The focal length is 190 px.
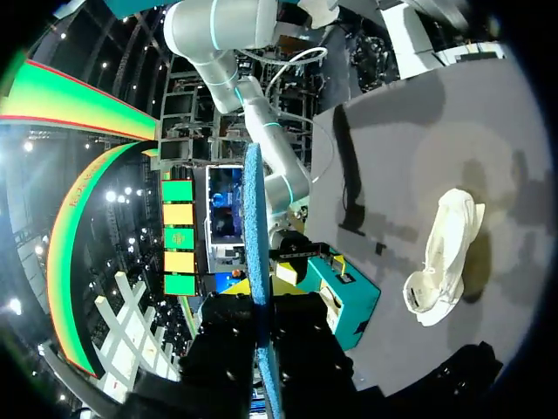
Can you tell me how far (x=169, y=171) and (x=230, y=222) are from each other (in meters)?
3.057

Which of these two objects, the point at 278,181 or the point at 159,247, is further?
the point at 159,247

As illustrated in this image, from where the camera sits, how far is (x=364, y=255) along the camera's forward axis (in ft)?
1.769

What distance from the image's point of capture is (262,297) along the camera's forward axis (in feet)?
0.259

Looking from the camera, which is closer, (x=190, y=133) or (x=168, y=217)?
(x=190, y=133)

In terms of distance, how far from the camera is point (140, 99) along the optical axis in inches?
163.44

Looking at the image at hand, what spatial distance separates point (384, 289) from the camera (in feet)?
1.424

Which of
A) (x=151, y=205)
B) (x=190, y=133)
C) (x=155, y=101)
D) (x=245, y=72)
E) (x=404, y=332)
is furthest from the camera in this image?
(x=151, y=205)

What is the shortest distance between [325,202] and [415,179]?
486mm

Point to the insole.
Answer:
(258,253)

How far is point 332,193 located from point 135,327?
664.4cm

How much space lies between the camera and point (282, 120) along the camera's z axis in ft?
7.249

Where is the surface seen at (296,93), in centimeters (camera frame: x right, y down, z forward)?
(32.6, -158.8, 218.7)

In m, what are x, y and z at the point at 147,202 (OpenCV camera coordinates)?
(-4.729, -0.258, 5.868)

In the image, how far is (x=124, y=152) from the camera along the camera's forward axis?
373.2cm

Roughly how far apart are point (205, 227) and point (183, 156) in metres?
4.794

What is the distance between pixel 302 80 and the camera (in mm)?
2227

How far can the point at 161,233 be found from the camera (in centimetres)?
630.1
